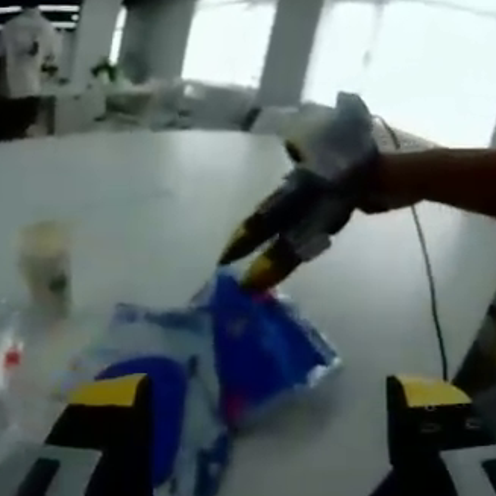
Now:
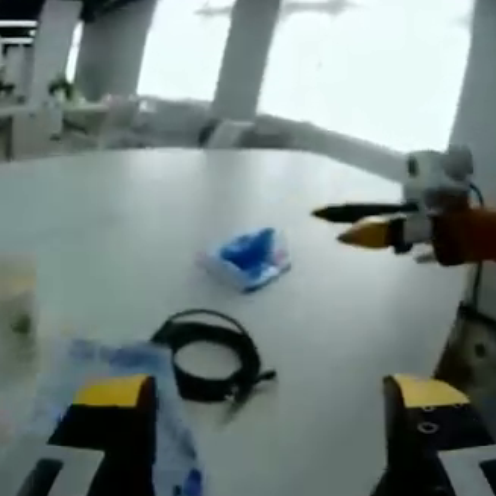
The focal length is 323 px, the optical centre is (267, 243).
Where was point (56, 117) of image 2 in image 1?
[100, 99]
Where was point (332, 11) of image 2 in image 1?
[378, 3]
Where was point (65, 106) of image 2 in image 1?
[109, 89]
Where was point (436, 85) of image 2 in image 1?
[480, 81]
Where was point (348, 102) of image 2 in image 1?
[392, 94]
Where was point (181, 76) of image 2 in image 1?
[226, 62]
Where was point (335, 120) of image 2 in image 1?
[380, 112]
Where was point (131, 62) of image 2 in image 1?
[175, 48]
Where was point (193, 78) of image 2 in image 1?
[238, 64]
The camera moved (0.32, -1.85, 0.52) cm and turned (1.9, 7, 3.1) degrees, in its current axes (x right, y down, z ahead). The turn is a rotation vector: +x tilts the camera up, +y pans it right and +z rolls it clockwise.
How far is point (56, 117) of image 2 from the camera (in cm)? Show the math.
Same point in image 1: (100, 99)
Lens distortion: too large to triangulate
Depth ≈ 248.2 cm
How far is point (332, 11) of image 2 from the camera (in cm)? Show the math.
Same point in image 1: (378, 3)
Lens distortion: too large to triangulate
Depth ≈ 220.5 cm
